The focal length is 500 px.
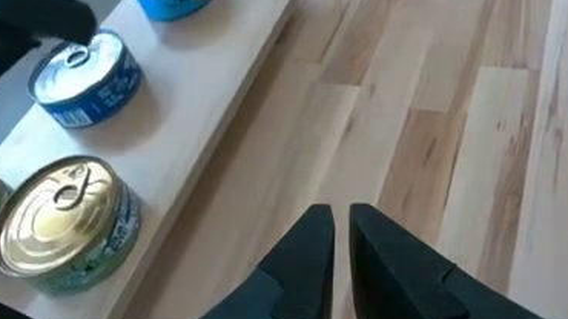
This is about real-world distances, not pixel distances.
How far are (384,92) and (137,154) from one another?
19.5 centimetres

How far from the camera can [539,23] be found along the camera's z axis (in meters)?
0.385

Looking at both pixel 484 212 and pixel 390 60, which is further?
pixel 390 60

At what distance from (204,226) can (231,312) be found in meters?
0.312

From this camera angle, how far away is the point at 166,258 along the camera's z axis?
0.361m

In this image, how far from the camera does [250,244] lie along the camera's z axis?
0.346 m

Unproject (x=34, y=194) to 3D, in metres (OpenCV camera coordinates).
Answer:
(-0.162, 0.022, 0.328)

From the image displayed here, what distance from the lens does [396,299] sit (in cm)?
7.1

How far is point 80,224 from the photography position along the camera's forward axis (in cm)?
29.9

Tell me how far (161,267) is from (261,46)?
187mm

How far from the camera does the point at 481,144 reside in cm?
33.6

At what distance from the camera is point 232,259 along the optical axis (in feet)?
1.126

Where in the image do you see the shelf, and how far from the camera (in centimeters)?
(195, 85), 39.8 centimeters

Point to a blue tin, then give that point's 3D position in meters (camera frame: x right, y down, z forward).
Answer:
[88,77], at (-0.152, -0.064, 0.389)

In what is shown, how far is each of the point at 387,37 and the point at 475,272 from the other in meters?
0.223

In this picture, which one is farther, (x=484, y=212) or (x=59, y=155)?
(x=59, y=155)

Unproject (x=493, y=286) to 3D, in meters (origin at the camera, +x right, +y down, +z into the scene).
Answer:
(0.119, 0.071, 0.279)

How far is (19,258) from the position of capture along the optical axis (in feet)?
0.976

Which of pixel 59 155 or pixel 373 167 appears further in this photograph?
pixel 59 155
